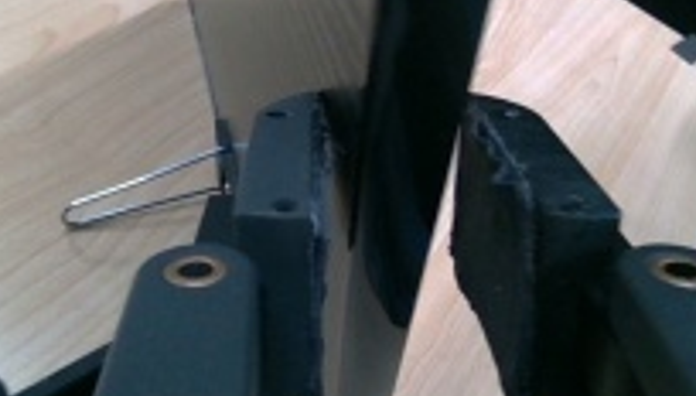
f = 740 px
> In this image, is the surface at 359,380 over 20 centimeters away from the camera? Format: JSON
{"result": false}
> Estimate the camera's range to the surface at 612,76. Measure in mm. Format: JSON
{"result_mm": 521}
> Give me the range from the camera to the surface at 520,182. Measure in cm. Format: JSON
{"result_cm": 8.6}
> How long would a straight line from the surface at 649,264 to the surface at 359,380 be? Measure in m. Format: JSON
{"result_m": 0.066}
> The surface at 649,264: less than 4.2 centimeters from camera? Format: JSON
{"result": false}
